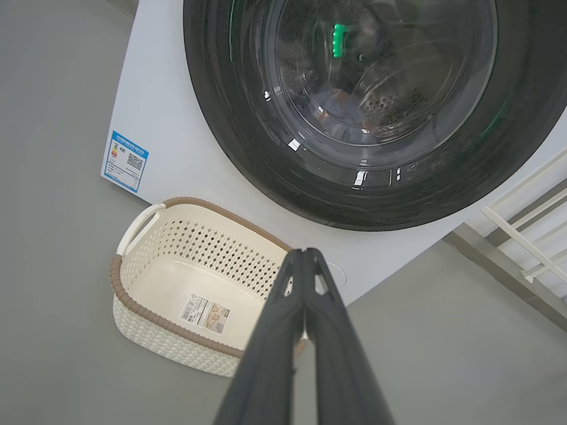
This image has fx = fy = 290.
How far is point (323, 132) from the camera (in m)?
0.433
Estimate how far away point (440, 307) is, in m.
0.909
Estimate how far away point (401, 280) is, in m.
0.876
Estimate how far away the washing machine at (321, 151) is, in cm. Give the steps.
Real span ≈ 69.1 cm
Edge pixels: (105, 151), (557, 151)
Span in pixels = 557 − 105 = 452 px
Depth = focal length × real span ÷ span in pixels = 290 × 69.1 ÷ 452 = 44.3 cm
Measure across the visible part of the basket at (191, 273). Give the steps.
Real span ≈ 22.6 cm
Edge pixels: (156, 352), (221, 209)
Span in pixels = √((221 − 156)² + (352 − 209)²) = 157 px
